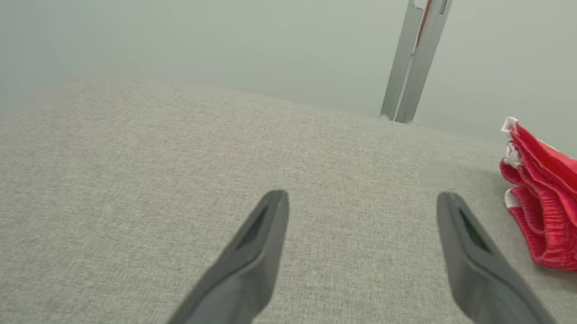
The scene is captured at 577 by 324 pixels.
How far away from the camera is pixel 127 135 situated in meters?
0.352

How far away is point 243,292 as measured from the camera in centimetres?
7.7

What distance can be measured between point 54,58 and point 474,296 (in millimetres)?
952

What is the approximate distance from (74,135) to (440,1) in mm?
630

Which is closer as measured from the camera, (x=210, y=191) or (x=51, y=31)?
(x=210, y=191)

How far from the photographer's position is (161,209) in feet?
0.890

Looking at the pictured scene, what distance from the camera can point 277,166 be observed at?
32.6 cm

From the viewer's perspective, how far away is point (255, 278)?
0.081 meters

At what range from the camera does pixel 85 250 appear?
0.777 ft

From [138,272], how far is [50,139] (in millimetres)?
182

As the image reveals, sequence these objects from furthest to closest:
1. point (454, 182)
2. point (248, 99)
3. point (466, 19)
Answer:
point (466, 19) > point (248, 99) > point (454, 182)

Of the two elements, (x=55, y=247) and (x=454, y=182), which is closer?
(x=55, y=247)

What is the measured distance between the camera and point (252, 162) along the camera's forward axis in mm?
329

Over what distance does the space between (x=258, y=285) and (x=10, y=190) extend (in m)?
0.271

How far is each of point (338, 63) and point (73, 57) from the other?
54.2 centimetres

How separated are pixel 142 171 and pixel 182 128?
7.8cm

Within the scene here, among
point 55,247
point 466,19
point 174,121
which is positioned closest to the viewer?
point 55,247

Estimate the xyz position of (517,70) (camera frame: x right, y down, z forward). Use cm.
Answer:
(47.2, -19.3, 70.1)

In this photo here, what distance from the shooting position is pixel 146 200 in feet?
0.914

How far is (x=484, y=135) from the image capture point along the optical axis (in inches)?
30.81

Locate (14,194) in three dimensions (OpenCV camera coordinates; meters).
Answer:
(-0.185, 0.023, 0.277)

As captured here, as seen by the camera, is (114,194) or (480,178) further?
(480,178)

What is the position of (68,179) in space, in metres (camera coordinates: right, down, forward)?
(-0.159, 0.013, 0.295)
